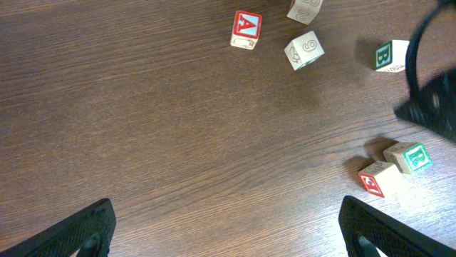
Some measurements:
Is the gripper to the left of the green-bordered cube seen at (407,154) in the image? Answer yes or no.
Yes.
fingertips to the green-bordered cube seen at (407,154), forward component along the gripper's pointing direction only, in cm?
Roughly 15.8 cm.
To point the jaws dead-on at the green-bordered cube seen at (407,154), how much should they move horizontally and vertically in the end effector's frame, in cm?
21.0 cm to the right, 7.3 cm down.
